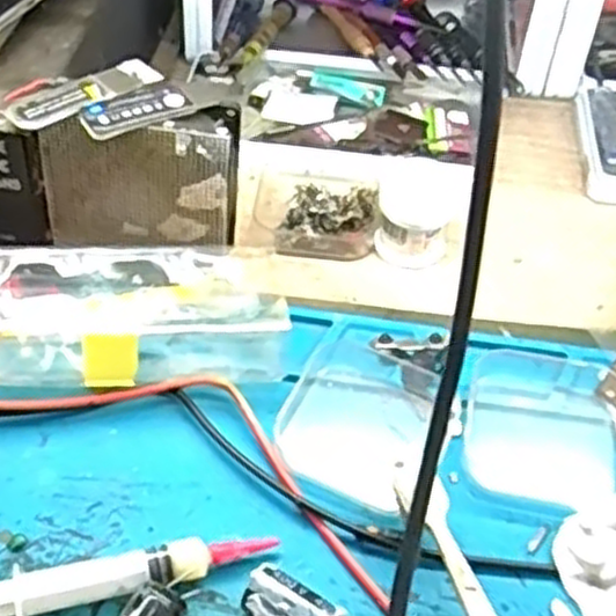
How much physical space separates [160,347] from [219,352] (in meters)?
0.026

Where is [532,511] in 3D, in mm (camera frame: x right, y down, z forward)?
(84, 76, 335)

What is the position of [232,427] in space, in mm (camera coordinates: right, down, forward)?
(-31, 48, 356)

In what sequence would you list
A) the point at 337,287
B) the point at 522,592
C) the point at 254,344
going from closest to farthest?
the point at 522,592, the point at 254,344, the point at 337,287

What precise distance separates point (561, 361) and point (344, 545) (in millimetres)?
132

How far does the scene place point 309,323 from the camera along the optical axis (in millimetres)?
394

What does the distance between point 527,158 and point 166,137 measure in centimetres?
23.0

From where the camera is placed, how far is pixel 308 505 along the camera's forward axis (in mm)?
328

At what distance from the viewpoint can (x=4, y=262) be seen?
359 mm

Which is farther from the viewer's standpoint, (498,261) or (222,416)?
(498,261)

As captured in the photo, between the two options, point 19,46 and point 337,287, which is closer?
point 19,46

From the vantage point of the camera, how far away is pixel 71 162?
0.367m

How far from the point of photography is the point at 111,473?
0.336 meters

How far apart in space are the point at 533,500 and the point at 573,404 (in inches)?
2.08

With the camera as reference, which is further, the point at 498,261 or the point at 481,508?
the point at 498,261

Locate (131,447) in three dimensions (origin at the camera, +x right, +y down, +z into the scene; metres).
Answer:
(-0.070, 0.055, 0.345)

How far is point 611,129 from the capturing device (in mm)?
507

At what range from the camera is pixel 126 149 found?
354 millimetres

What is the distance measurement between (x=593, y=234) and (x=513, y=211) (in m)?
0.042

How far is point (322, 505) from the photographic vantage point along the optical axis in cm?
33.0

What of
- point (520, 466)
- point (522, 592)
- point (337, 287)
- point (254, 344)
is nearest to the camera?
point (522, 592)

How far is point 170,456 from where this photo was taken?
1.129 feet

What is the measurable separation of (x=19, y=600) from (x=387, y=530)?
0.131m
